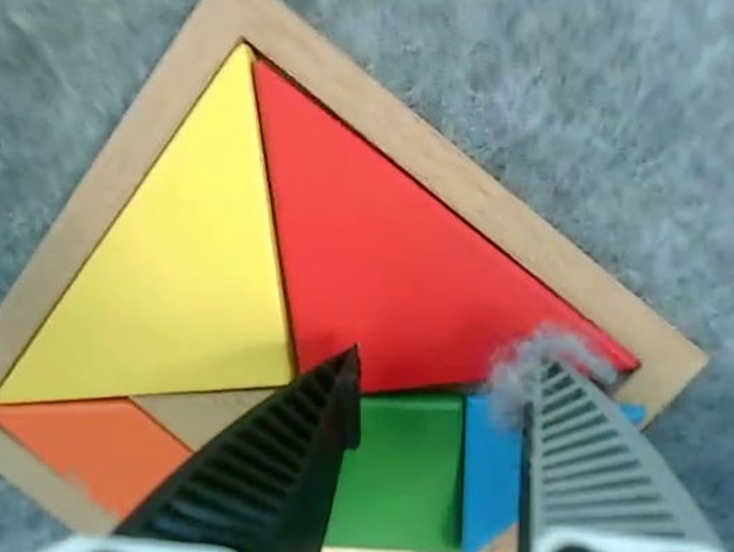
Straight-line distance, the large yellow triangle at column 170, row 277 to the large red triangle at column 391, row 248: 2 inches.
The large red triangle at column 391, row 248 sits 5 inches from the camera.
Relative to the camera, the square wooden tray at column 488, row 206 sits at a depth of 5 inches.
The camera is separated from the large yellow triangle at column 170, row 277 by 5 inches.
Pixel column 444, row 122 and the green square at column 407, row 477 sit about 3 inches from each other.
From the viewpoint of this photo, the green square at column 407, row 477 is 5 inches away.
The actual distance between pixel column 535, row 89 and pixel column 549, row 375 is close to 2 inches.
Seen from the camera, pixel column 611, row 98 lies at a depth of 5 inches.
